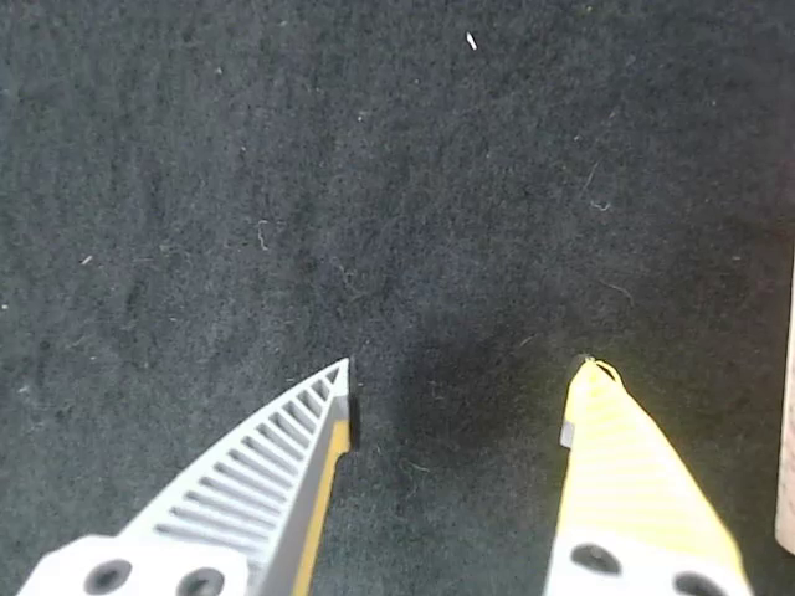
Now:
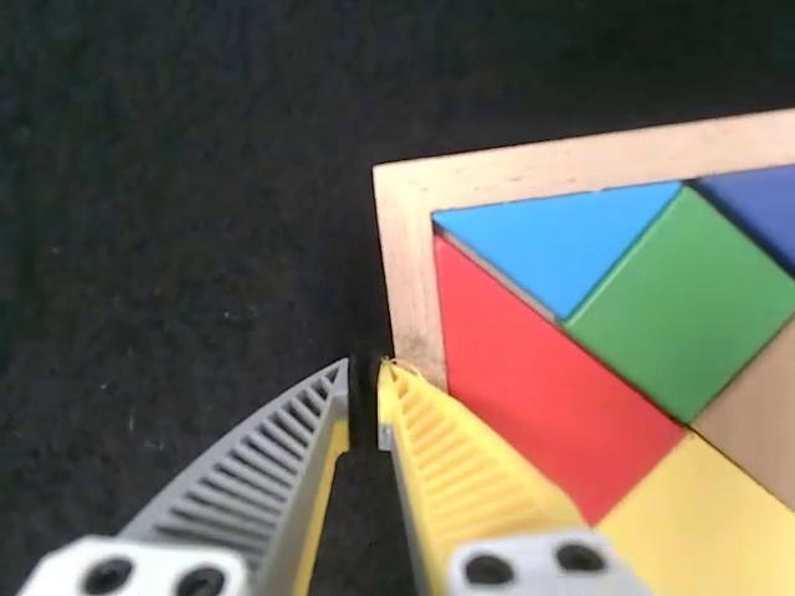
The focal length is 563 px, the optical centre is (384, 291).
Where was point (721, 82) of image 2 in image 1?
out of view
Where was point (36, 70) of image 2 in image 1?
out of view
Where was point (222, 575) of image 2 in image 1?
on the gripper
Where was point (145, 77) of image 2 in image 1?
out of view
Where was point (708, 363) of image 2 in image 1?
out of view
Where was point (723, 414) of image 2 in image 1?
out of view
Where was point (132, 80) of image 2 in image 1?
out of view
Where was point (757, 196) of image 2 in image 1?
out of view
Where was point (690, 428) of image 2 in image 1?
out of view
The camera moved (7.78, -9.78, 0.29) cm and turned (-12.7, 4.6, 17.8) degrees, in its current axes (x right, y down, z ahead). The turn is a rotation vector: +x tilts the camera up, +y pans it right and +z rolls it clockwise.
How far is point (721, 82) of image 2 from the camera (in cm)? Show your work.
In image 1: out of view, so can't triangulate
Depth ≈ 10.9 cm
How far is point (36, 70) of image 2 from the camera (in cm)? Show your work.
In image 1: out of view, so can't triangulate
Depth ≈ 10.7 cm
